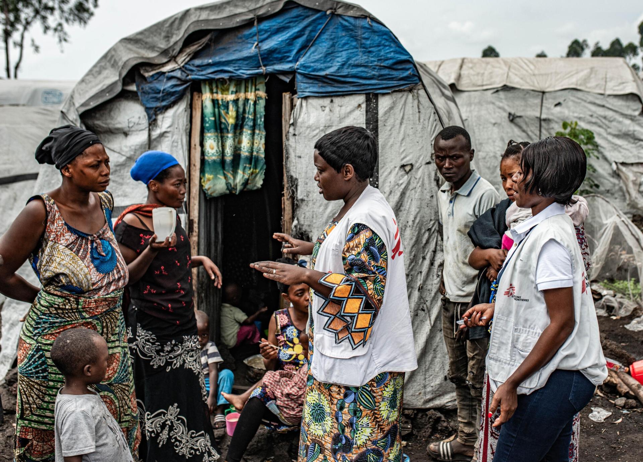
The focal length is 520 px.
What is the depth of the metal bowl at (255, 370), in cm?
457.0
